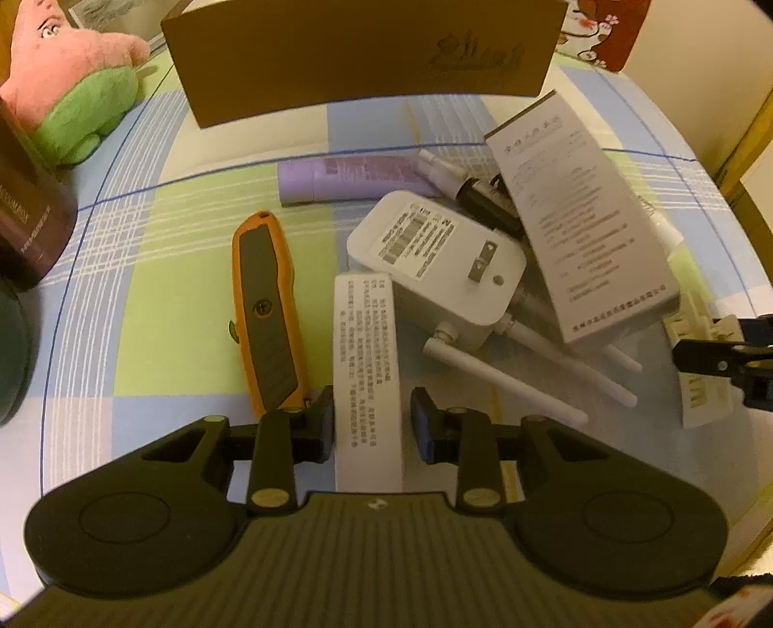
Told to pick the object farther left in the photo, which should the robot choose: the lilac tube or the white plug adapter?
The lilac tube
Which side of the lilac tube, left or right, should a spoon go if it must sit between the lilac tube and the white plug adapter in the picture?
Right
